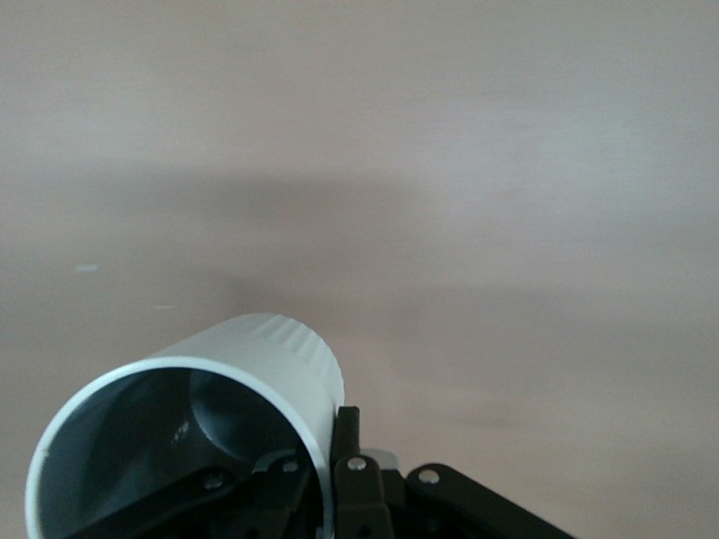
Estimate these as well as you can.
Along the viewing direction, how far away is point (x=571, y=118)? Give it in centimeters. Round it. Close to 29 cm.
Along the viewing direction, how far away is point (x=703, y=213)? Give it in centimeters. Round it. Close to 30 cm.
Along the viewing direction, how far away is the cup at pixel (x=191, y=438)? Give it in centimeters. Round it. Close to 19 cm.
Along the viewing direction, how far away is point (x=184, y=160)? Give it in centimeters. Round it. Close to 32 cm.
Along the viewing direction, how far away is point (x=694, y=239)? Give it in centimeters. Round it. Close to 30 cm.
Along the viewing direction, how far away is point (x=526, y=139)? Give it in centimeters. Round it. Close to 30 cm.
